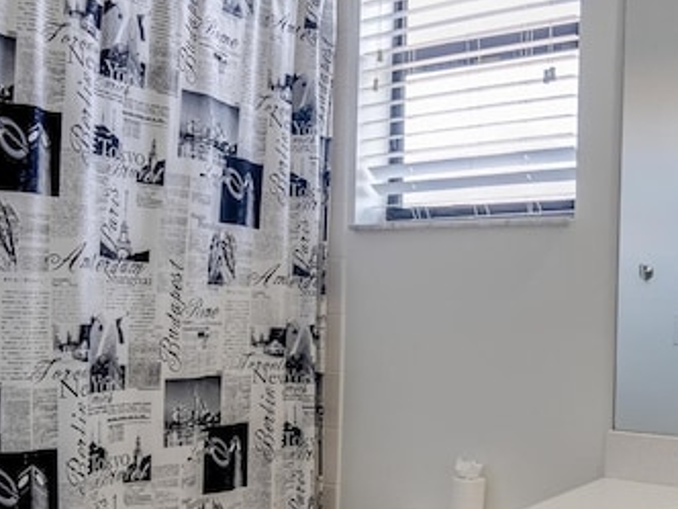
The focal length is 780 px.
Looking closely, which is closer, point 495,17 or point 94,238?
point 94,238

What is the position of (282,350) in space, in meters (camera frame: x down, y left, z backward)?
(0.24, 0.13, -1.91)

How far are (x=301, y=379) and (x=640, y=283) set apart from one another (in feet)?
2.77

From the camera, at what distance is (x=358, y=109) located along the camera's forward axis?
2097 millimetres

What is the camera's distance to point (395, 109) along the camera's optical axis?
6.80ft

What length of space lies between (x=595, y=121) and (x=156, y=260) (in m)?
0.99

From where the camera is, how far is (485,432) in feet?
5.86

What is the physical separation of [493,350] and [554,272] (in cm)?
23

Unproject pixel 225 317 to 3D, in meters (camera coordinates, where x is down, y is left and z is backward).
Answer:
(0.14, 0.25, -1.77)

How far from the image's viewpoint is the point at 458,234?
1.86 meters

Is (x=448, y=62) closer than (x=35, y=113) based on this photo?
No

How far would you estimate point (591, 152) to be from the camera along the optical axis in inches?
66.6

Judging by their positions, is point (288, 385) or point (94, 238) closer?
point (94, 238)

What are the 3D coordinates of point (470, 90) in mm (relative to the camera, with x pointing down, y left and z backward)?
(-405, -331, -1942)

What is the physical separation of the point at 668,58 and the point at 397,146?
713 millimetres

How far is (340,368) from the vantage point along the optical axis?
2045 mm

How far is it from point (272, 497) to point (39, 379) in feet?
2.26

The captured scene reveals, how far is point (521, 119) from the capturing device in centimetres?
184

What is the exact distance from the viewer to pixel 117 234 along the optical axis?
156cm

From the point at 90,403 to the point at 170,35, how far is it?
76 centimetres

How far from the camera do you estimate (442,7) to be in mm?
1997
